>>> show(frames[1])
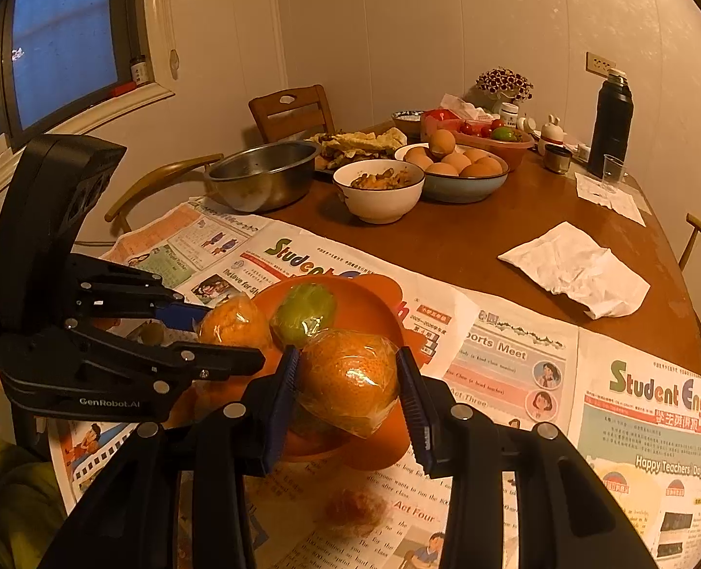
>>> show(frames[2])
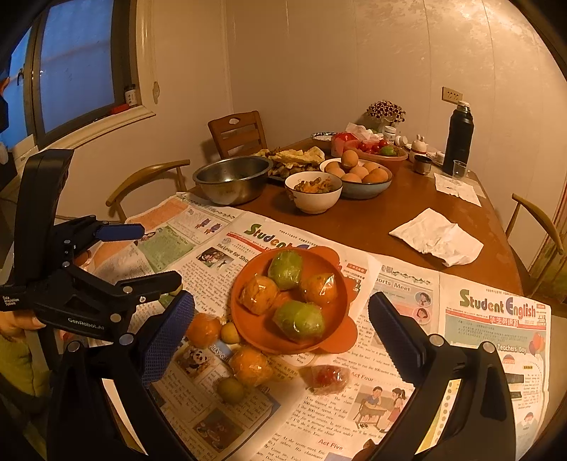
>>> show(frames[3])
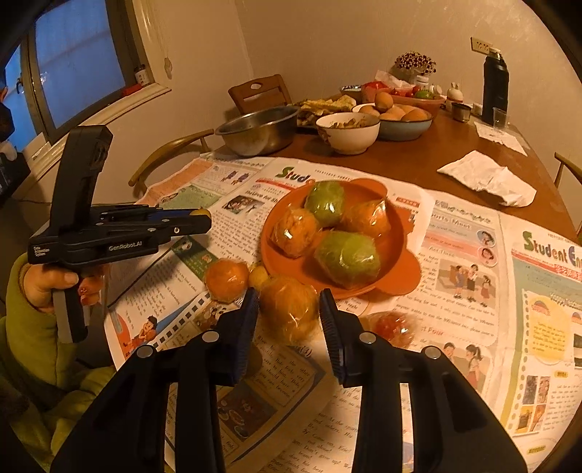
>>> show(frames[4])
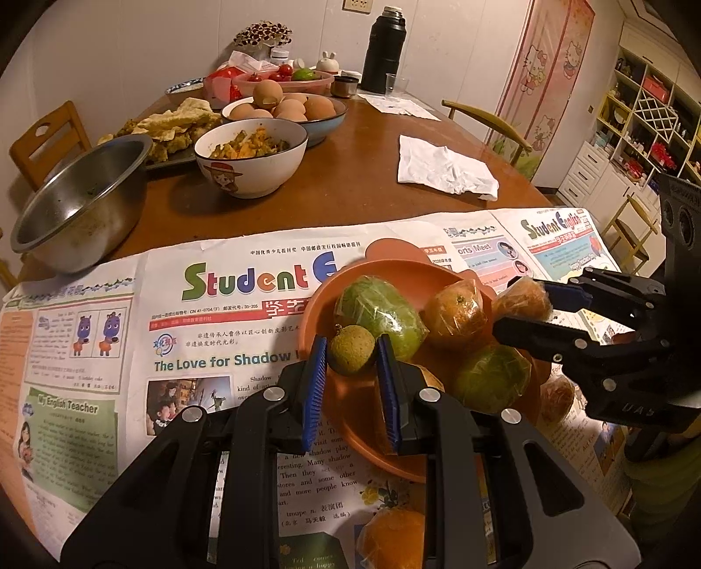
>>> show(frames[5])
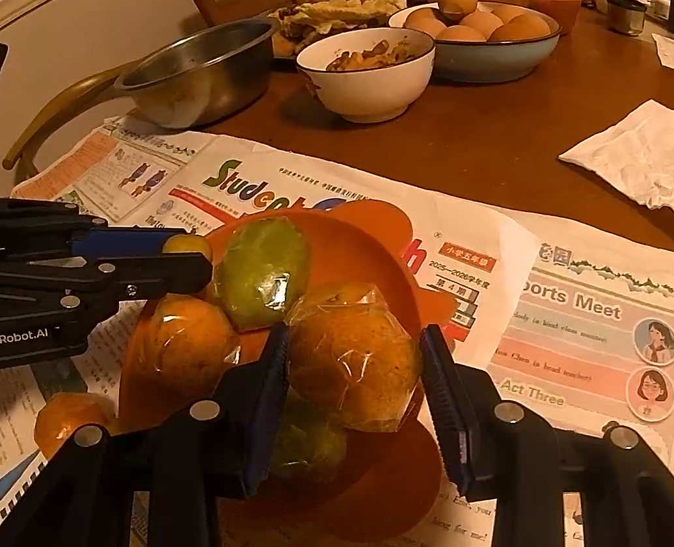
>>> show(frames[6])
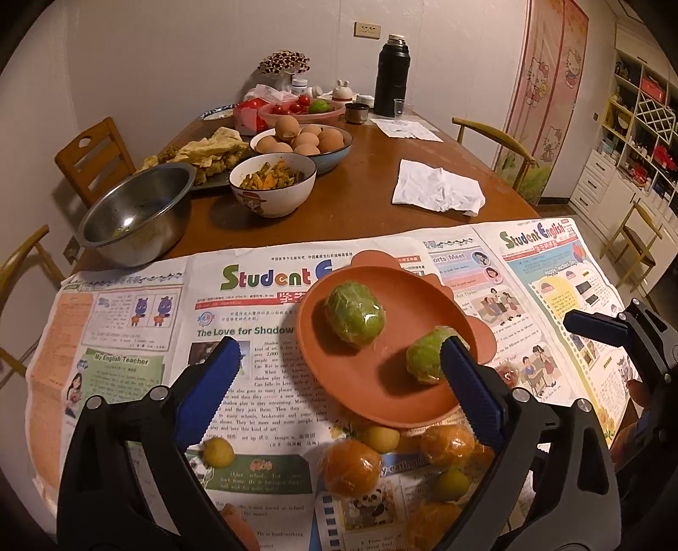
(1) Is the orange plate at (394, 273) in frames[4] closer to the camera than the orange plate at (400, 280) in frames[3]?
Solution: Nope.
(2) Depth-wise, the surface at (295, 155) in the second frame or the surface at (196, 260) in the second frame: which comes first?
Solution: The surface at (196, 260) in the second frame.
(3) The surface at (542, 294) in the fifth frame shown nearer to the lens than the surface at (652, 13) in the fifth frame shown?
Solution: Yep.
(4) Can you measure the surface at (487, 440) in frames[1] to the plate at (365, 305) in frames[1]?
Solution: 17.2 cm.
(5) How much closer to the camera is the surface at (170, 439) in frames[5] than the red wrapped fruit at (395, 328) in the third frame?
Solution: 5.3 cm.
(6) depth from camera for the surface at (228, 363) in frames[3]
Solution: 6.8 cm.
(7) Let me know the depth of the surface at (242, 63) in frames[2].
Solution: 108.0 cm.
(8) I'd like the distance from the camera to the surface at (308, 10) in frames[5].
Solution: 40.8 cm.
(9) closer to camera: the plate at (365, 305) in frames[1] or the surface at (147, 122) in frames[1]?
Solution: The plate at (365, 305) in frames[1].
